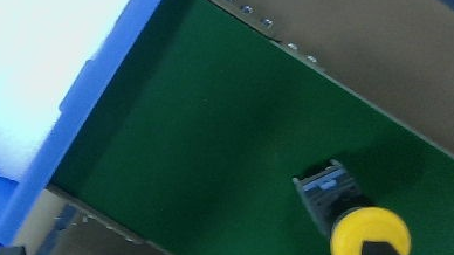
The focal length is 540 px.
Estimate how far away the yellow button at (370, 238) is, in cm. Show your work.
Actual size: about 4.2 cm
Opposite edges: (331, 254), (405, 224)
Size in pixels = sqrt((405 - 331)^2 + (254 - 224)^2) = 80 px
Depth = focal length * actual size / size in pixels = 540 * 4.2 / 80 = 28.4 cm
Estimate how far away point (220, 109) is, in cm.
33.4
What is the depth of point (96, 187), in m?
0.34
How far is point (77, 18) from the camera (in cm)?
36.4
